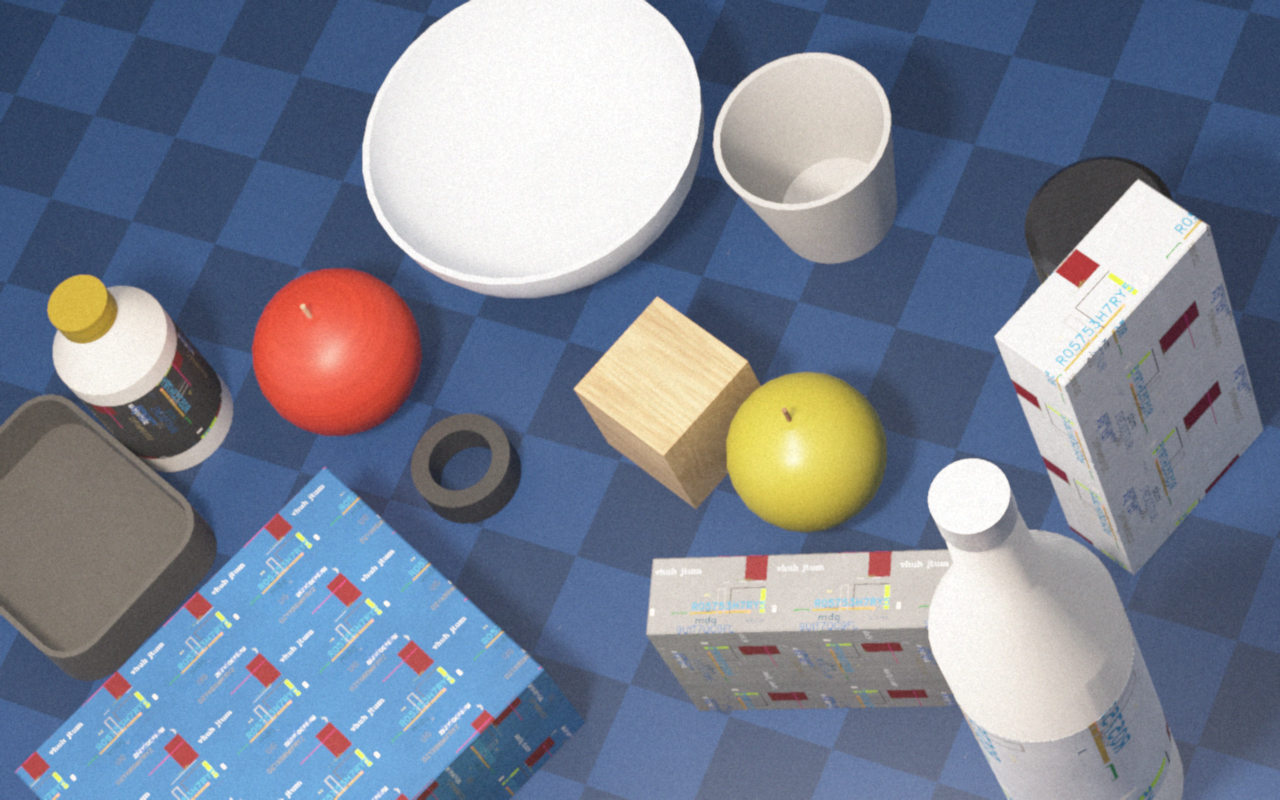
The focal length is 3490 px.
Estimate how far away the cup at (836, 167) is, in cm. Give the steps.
Physical size ≈ 9.9 cm
Edges: (749, 76), (891, 225)
Size in the image = √((891 − 749)² + (225 − 76)²) = 206 px
Distance from the camera = focal length × physical size / size in the image = 3490 × 9.9 / 206 = 167.7 cm
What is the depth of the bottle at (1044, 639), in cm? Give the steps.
Physical size ≈ 7.4 cm
Edges: (946, 678), (1123, 609)
Size in the image = √((1123 − 946)² + (678 − 609)²) = 190 px
Distance from the camera = focal length × physical size / size in the image = 3490 × 7.4 / 190 = 135.9 cm
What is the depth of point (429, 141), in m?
1.75
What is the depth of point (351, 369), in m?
1.66
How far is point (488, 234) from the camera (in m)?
1.74
